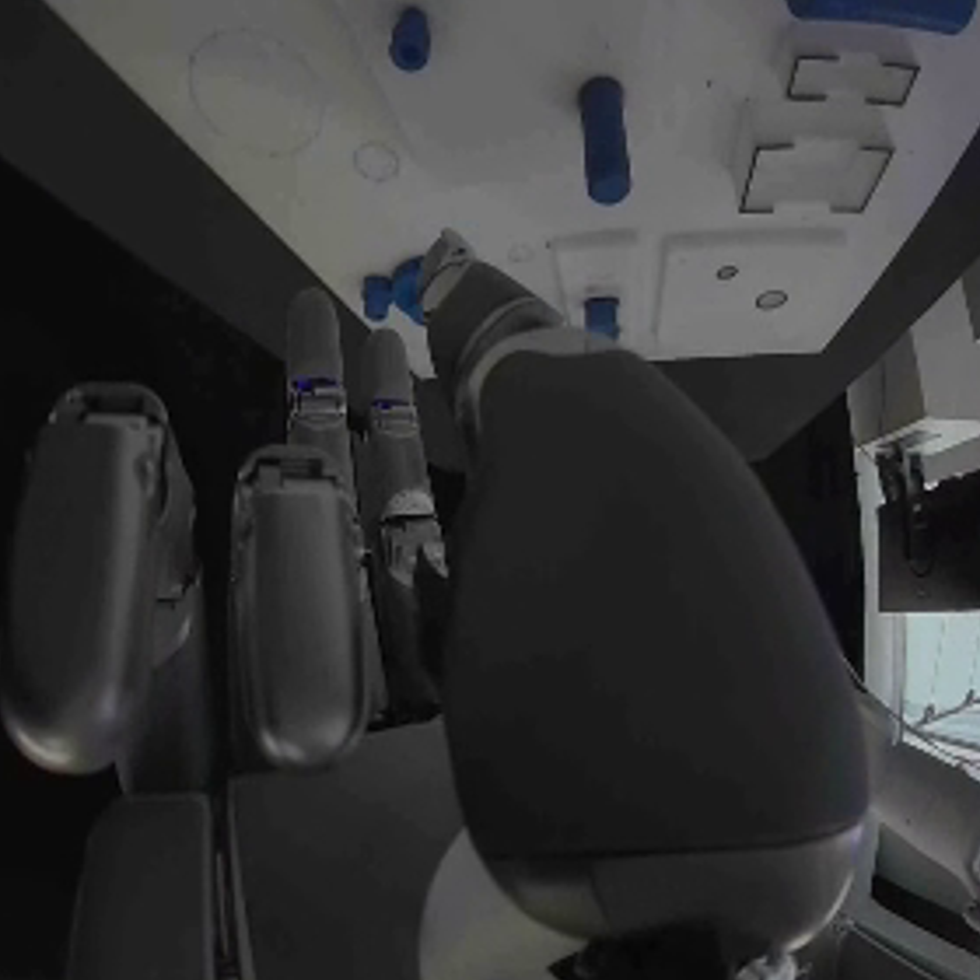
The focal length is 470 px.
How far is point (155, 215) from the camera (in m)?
0.243
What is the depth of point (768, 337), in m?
0.332
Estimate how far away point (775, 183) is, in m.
0.173
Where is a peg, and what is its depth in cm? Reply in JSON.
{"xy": [603, 131], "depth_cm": 14.8}
